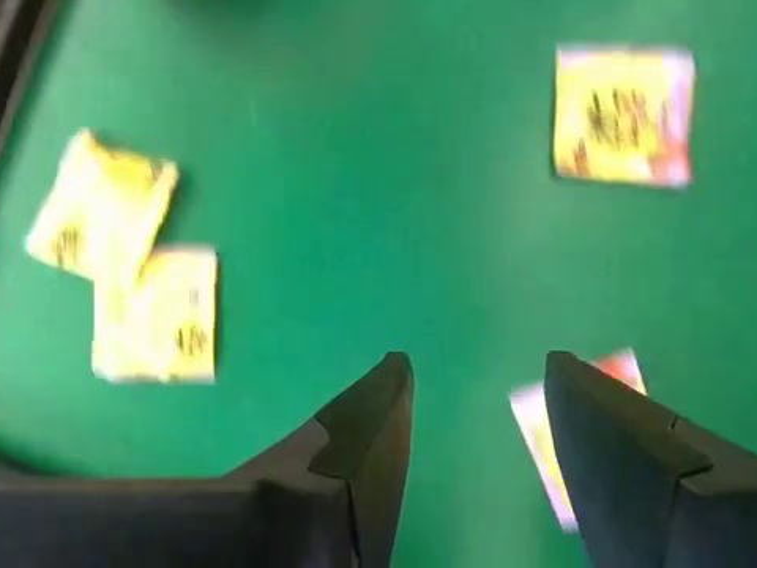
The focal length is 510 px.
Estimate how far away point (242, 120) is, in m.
0.325
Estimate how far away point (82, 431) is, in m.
0.333
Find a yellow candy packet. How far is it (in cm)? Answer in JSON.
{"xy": [100, 215], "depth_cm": 31.9}
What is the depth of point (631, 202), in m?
0.312
